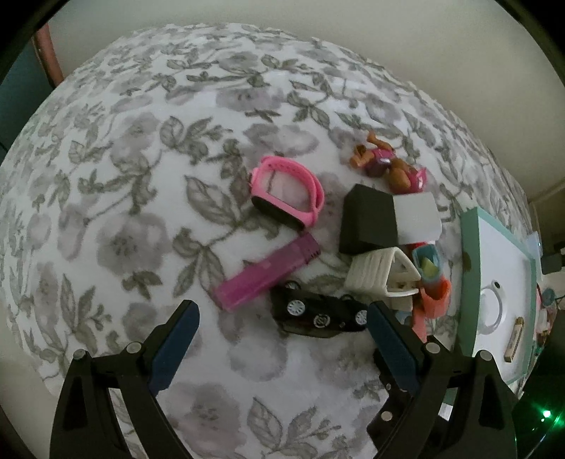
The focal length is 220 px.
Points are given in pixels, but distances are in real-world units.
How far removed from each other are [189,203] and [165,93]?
0.562 ft

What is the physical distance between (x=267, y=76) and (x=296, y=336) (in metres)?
0.291

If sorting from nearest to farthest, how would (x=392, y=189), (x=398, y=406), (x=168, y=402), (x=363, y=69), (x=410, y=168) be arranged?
(x=398, y=406), (x=168, y=402), (x=410, y=168), (x=392, y=189), (x=363, y=69)

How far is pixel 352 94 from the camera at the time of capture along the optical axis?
226 millimetres

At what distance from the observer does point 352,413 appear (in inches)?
5.19

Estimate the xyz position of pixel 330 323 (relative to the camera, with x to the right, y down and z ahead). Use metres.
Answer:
(0.030, 0.049, 0.124)

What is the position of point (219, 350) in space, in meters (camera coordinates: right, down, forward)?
(-0.043, 0.075, 0.134)

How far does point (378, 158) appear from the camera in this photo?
0.565 feet

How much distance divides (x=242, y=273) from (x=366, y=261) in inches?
3.35

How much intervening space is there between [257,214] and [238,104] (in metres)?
0.131

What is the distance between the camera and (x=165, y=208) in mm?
155

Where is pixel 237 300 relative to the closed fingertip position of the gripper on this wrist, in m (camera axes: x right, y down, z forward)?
(-0.029, 0.004, 0.009)

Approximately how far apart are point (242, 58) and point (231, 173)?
220 millimetres

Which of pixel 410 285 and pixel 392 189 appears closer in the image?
pixel 410 285

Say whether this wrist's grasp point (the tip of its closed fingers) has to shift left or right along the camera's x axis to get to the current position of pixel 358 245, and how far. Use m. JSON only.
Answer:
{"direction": "right", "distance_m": 0.054}

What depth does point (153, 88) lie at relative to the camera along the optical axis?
192 millimetres

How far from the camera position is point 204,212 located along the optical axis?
0.522 ft

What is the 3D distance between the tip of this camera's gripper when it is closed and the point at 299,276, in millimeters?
31

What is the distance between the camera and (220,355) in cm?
13.3

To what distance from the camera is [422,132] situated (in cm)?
22.2

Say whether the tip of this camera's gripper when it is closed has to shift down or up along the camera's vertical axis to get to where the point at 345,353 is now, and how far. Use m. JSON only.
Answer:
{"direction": "down", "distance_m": 0.049}

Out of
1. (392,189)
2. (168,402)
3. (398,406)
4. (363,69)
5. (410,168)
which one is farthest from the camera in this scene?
(363,69)

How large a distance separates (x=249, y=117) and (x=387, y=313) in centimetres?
20.6

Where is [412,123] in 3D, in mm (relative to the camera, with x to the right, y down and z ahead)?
(176, -161, 220)

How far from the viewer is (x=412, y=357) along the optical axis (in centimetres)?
6.4

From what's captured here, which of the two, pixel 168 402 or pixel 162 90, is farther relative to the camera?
pixel 162 90

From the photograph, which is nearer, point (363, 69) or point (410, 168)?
point (410, 168)
